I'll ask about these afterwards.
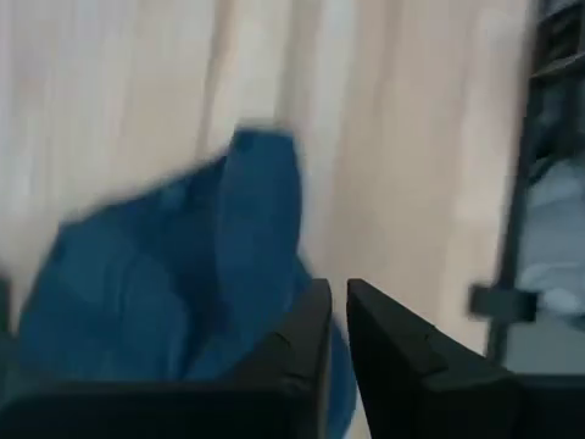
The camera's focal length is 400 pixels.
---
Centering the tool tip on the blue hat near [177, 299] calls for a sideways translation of 8.3 cm to the left.
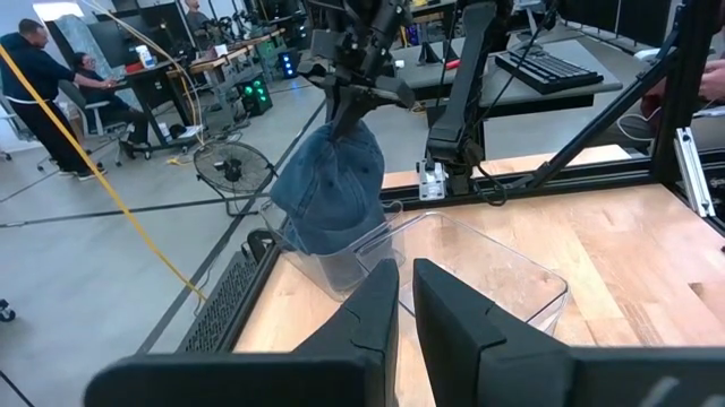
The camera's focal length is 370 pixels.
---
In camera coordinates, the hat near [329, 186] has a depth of 52.2 cm.
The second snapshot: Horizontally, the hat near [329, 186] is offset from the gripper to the left.
